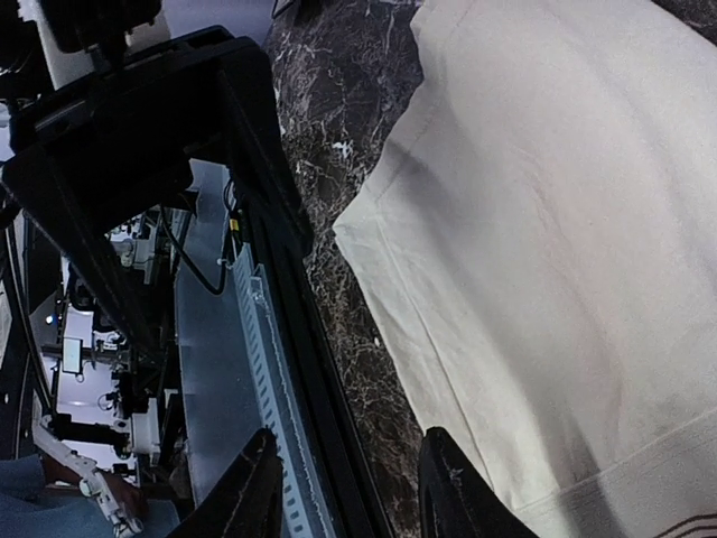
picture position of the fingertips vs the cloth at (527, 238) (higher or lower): Lower
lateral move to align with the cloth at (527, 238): Right by 65 mm
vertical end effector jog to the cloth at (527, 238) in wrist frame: Up by 41 mm
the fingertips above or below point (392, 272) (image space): Below
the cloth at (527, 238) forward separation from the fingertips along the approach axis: 61 mm
